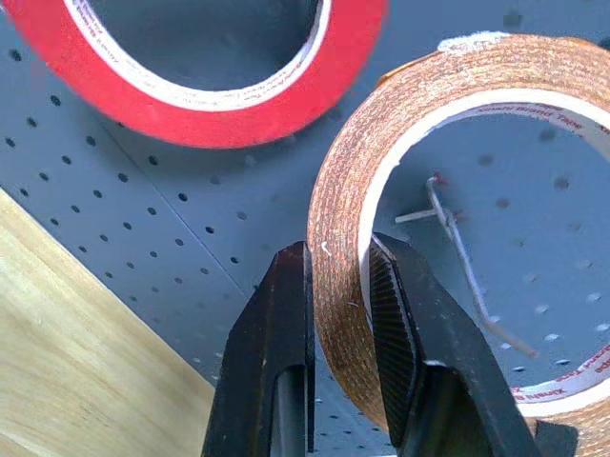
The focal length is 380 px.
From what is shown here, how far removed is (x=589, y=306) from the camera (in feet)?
0.666

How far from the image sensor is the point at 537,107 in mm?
97

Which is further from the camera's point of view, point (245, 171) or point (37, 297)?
point (37, 297)

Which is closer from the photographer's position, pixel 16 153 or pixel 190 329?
pixel 16 153

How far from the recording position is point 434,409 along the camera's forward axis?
0.061 meters

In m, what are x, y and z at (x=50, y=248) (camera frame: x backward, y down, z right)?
(-0.253, 0.015, -0.170)

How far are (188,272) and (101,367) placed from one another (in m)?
0.091

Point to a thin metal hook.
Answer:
[464, 258]

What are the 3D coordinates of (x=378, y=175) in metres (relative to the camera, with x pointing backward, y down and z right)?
(-0.098, -0.013, 0.020)

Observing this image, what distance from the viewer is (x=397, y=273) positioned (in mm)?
76

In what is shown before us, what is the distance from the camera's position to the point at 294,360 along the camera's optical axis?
0.194 ft

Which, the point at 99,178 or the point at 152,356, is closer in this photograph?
the point at 99,178

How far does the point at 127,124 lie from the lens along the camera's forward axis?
0.153m

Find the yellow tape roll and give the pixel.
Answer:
[430,170]

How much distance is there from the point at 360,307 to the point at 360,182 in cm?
3.2

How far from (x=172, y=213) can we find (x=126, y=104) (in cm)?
8.5

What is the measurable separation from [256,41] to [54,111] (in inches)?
4.86

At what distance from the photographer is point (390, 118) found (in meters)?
0.098

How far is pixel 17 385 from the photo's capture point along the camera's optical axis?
21.6 centimetres
